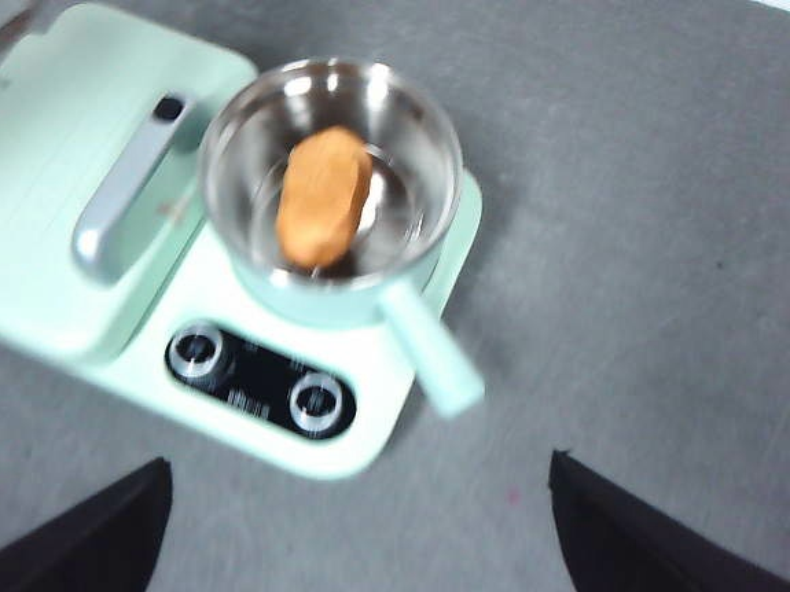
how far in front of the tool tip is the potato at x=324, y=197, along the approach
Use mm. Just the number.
261

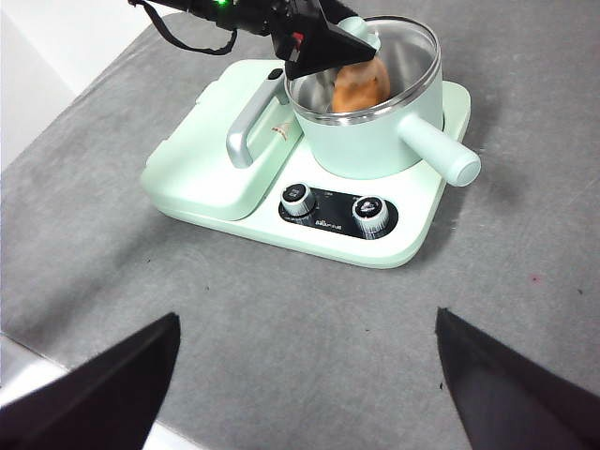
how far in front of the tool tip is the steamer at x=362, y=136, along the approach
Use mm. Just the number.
302

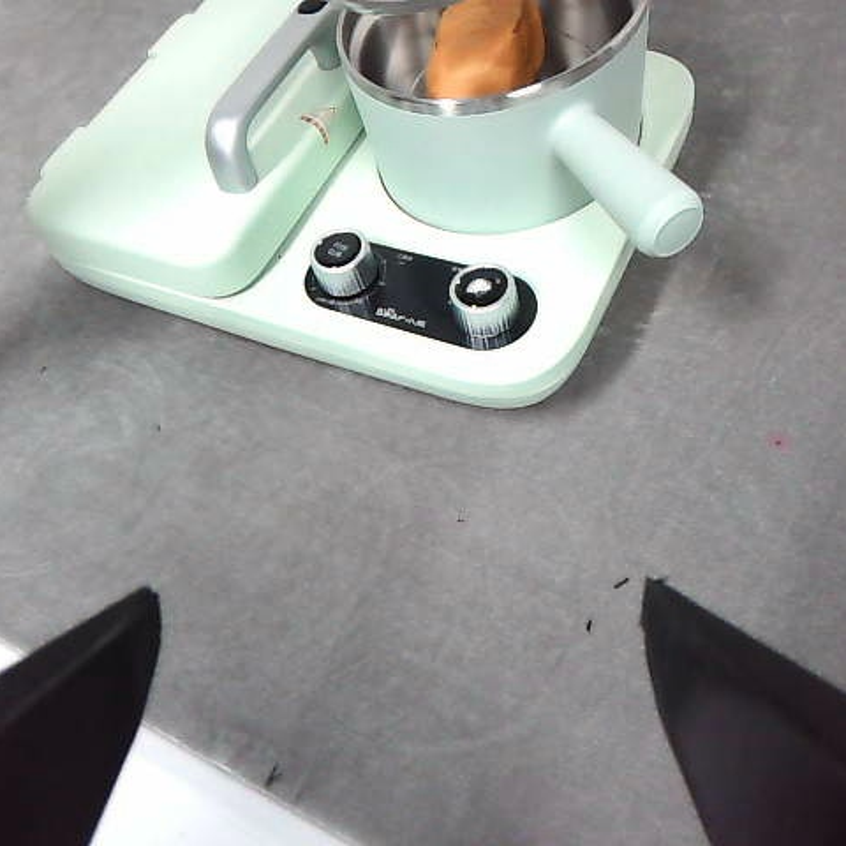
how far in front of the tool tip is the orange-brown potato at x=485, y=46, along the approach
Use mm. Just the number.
330

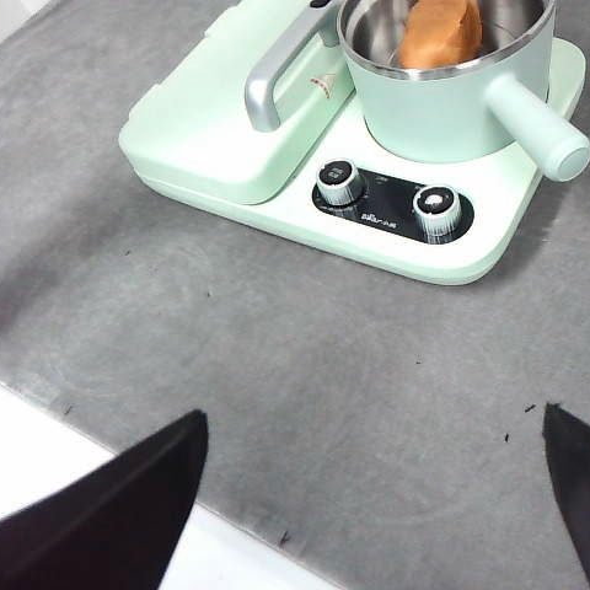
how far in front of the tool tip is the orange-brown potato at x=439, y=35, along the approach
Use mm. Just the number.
329

